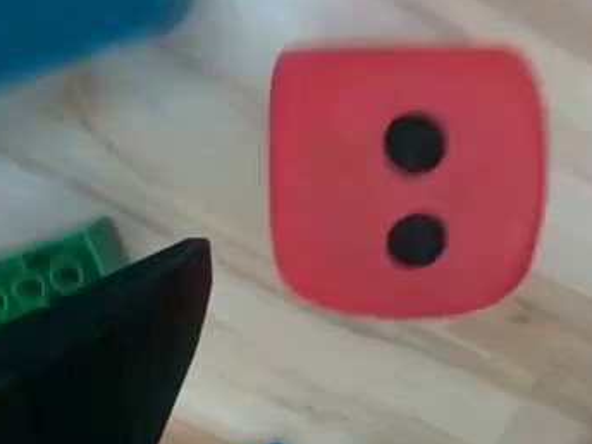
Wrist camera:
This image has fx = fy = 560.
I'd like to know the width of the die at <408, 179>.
3in

